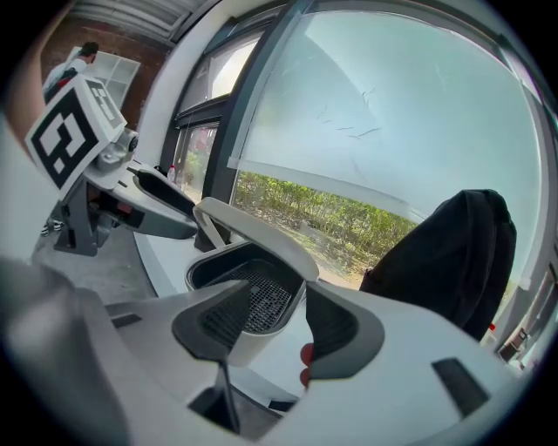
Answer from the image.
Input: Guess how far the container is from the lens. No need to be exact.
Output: 234 mm
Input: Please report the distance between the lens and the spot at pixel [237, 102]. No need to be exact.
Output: 432 mm
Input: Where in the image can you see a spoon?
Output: not in frame
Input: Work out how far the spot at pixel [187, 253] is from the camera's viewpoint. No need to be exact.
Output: 444 mm
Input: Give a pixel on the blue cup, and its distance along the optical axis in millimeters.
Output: not in the image
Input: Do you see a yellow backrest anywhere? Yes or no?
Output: no
